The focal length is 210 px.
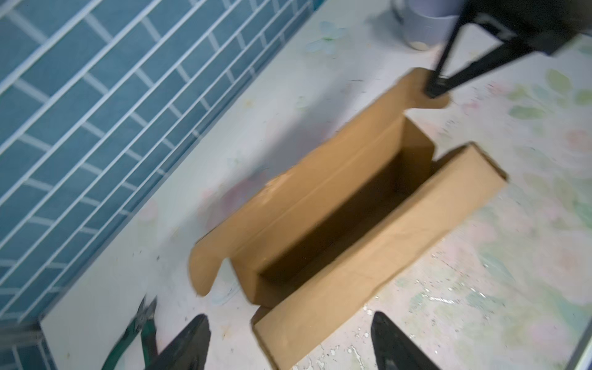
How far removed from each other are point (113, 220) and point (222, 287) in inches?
13.01

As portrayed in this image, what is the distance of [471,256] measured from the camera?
0.324 m

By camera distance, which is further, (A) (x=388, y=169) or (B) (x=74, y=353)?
(B) (x=74, y=353)

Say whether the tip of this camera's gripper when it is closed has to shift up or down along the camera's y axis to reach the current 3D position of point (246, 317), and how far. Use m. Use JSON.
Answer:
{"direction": "down", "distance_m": 0.139}

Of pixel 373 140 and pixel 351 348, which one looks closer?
pixel 373 140

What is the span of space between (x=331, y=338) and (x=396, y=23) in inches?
25.70

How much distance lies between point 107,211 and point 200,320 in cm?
53.7

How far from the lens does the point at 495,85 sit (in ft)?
1.313

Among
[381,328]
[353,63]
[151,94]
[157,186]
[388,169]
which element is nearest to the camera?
[381,328]

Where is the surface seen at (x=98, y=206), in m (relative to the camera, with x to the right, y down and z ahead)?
(-0.413, 0.008, 0.453)

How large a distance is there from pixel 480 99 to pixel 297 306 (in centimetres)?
49.5

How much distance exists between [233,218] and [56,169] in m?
0.387

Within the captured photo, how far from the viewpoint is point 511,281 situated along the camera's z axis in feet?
1.001

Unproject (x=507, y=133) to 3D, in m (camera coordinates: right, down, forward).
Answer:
(0.390, -0.115, 0.369)

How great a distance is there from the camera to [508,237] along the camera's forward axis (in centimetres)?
32.2

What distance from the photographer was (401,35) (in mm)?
483

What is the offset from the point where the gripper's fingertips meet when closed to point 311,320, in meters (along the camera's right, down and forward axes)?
(0.023, 0.055, 0.105)

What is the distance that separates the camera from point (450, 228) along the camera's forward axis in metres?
0.200

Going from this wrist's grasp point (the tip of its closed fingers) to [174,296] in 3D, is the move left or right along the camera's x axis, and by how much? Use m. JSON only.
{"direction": "left", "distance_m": 0.221}

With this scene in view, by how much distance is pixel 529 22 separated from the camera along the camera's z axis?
0.469 feet

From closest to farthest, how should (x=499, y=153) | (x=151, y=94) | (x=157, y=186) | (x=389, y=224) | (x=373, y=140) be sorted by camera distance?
(x=389, y=224) → (x=373, y=140) → (x=499, y=153) → (x=151, y=94) → (x=157, y=186)

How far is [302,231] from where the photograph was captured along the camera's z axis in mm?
297

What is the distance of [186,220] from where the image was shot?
45.3 centimetres

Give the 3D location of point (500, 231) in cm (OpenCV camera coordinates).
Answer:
(33.5, 4.3, 32.7)

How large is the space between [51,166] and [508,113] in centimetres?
81.4

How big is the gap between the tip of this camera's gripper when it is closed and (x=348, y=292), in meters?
0.124

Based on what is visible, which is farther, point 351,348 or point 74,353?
point 74,353
